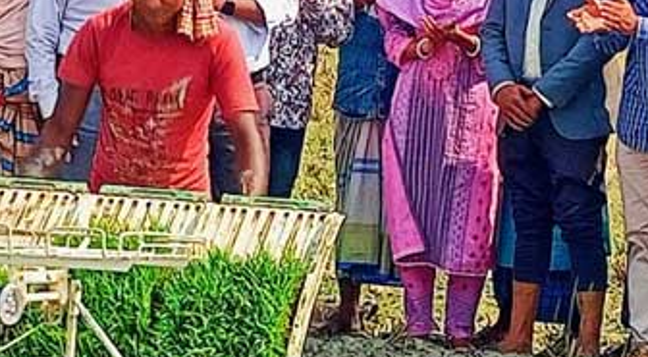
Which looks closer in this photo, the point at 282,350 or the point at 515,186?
the point at 282,350

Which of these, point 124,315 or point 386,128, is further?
point 386,128

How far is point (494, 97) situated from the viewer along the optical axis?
8.78 meters

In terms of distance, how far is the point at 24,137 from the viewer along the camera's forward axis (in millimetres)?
9283

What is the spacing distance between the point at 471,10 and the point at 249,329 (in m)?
3.25

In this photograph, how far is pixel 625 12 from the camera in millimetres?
8309

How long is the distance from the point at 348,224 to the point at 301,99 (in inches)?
23.8

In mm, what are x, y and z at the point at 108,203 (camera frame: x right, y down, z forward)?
(-678, 79, 6640)

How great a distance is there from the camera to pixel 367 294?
10410 mm

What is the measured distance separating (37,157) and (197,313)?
1.49 meters

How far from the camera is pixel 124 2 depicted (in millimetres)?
7975

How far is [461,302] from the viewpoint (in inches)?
363

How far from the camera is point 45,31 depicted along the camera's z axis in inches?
351

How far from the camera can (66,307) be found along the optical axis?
554cm

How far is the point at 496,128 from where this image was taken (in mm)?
9032

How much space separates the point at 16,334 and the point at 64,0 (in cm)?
297

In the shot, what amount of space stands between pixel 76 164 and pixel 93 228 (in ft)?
7.99

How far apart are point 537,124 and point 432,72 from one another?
1.84 ft

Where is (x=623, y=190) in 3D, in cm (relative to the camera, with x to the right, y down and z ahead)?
(124, 5, 881)

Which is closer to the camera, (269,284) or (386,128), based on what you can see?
(269,284)

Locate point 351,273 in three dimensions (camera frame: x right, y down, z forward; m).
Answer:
(0.12, 0.42, 9.45)
